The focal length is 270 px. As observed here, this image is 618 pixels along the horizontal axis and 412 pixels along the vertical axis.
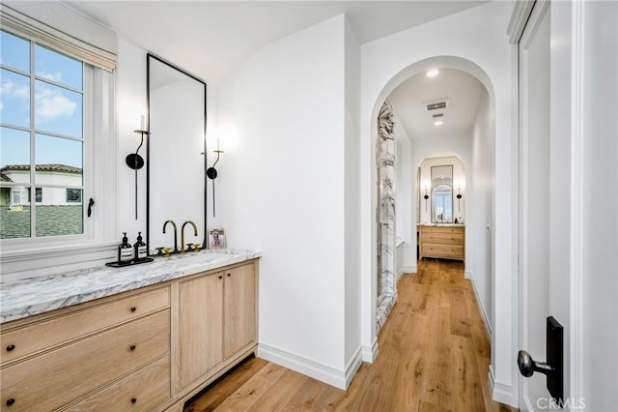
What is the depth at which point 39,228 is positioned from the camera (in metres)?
1.68

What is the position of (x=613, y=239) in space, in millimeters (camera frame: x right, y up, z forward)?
(472, -52, 417)

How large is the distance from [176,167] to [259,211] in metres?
0.83

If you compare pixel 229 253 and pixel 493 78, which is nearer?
pixel 493 78

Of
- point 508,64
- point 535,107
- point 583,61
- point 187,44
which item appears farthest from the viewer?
point 187,44

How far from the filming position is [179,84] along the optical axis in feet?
8.04

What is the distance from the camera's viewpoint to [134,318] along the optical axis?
1.50 meters

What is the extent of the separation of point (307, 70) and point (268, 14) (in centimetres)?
47

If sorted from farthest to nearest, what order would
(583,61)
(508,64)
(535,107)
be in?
(508,64) > (535,107) > (583,61)

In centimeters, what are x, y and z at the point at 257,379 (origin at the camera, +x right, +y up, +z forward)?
(-39, -132, 205)

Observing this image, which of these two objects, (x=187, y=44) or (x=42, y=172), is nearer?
(x=42, y=172)

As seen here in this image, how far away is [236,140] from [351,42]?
1311mm

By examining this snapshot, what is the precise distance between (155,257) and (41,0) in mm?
1758

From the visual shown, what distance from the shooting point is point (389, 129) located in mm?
3762

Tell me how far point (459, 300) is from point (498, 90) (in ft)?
9.70

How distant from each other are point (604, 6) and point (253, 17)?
215cm

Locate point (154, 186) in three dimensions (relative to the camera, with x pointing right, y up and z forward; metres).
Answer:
(-1.28, 0.16, 2.22)

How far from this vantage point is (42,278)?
1.58 meters

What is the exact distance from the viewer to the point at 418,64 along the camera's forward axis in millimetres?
2145

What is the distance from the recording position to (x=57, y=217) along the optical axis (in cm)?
176

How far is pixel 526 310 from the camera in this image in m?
1.61

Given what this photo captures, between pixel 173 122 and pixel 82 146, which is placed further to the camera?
pixel 173 122

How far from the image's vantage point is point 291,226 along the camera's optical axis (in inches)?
87.8
